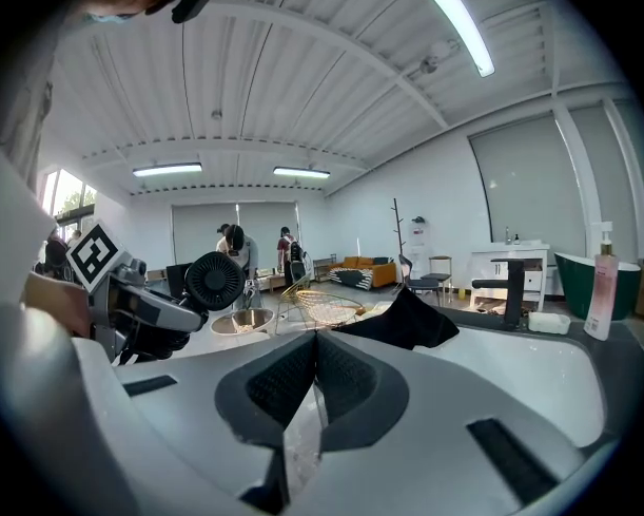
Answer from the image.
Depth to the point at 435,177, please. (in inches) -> 91.2 in
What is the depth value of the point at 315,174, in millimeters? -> 3031 mm
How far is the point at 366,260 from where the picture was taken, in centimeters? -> 386.0 cm
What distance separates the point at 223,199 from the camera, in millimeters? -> 3609 mm
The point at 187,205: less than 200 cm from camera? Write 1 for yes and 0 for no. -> 0
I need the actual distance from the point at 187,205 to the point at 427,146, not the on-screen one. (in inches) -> 217.4 in
